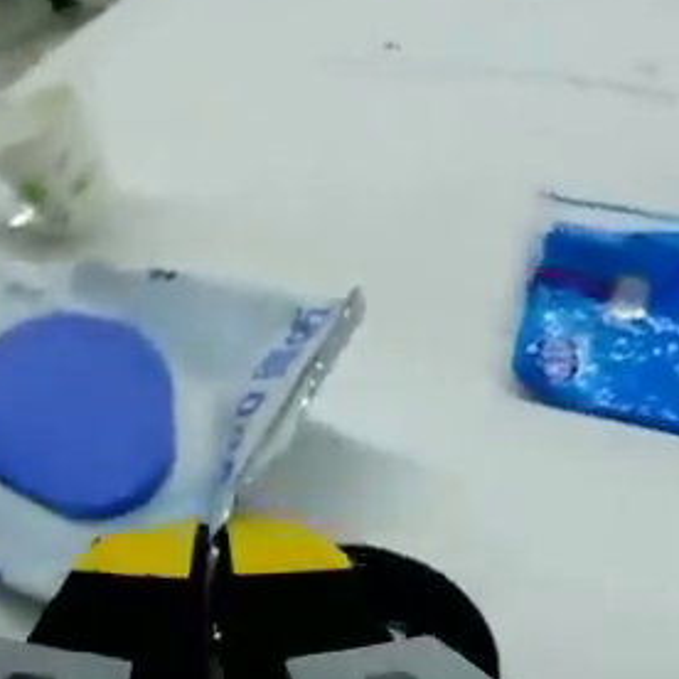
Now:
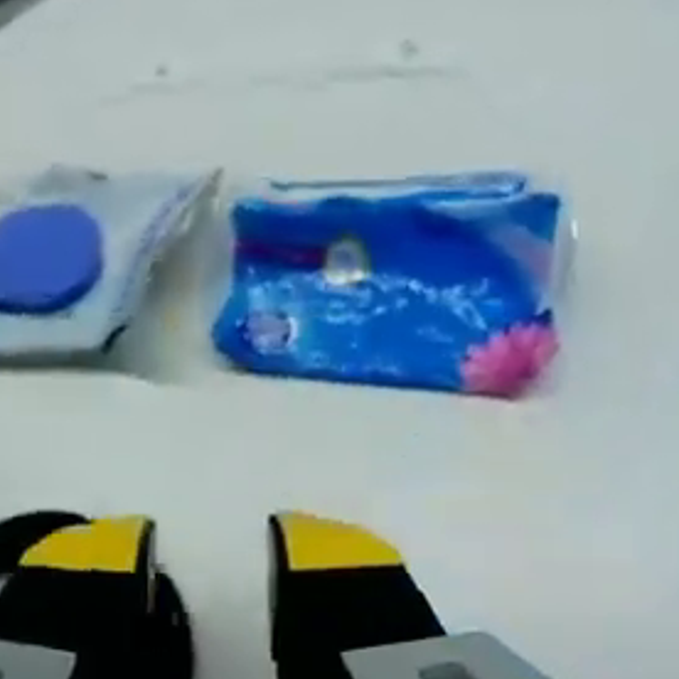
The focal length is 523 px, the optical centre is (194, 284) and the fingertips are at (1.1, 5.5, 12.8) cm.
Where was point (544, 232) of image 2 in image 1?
out of view
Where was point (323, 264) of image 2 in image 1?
[611, 297]
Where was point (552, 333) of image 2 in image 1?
out of view
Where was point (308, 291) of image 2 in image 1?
[596, 323]
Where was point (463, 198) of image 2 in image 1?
out of view
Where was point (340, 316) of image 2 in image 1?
[623, 353]
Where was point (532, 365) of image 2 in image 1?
out of view
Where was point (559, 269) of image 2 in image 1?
out of view
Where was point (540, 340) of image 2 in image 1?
out of view
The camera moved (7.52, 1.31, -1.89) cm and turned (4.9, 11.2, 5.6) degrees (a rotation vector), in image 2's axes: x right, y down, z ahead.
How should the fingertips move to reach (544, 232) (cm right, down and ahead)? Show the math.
Same point in image 1: out of view, so can't triangulate
Depth by eye ~ 15.1 cm
Right of the camera ~ 12.2 cm
Down from the camera ~ -1.8 cm
Offset = (right, down, depth) - fingertips = (12.2, -1.8, 15.1) - (1.1, 5.5, 12.8) = (11.1, -7.3, 2.3) cm
Between the fingers? no
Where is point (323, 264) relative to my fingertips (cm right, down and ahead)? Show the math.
Same point in image 1: (611, 297)
Lens distortion: too large to triangulate
Depth by eye ~ 19.6 cm
Right of the camera = (x - centre x) * depth / focal length = (323 - 194) * 19.6 / 523 = 4.8 cm
Down from the camera = (y - centre y) * depth / focal length = (264 - 284) * 19.6 / 523 = -0.7 cm
Offset = (right, down, depth) - fingertips = (4.8, -0.7, 19.6) - (1.1, 5.5, 12.8) = (3.7, -6.2, 6.8) cm
Between the fingers? no
